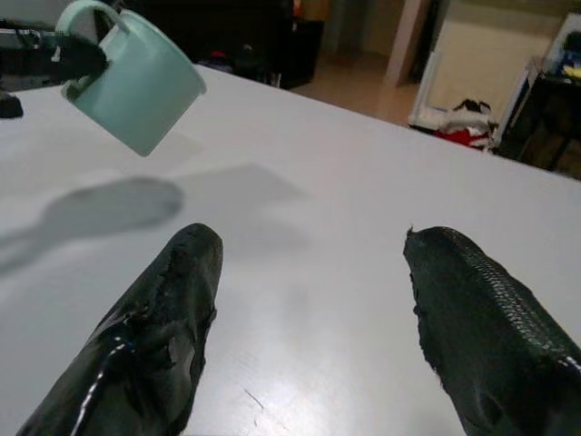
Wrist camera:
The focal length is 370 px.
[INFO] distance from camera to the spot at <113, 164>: 366 millimeters.
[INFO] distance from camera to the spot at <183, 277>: 73 millimeters.
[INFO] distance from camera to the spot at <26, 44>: 201 millimeters.
